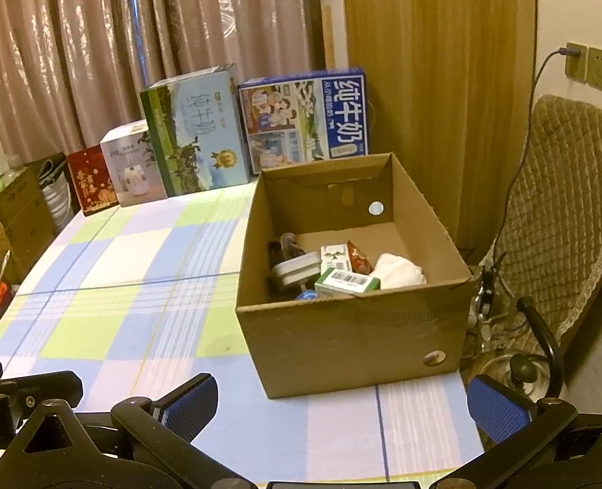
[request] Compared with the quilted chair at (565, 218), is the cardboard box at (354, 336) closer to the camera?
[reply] yes
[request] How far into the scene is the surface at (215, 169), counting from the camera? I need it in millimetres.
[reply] 866 mm
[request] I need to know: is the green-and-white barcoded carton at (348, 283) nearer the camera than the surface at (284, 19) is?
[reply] yes
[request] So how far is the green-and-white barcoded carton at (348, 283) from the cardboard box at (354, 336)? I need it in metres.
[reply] 0.050 m
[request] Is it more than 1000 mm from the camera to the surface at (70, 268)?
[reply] no
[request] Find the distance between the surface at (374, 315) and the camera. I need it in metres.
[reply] 0.331 m
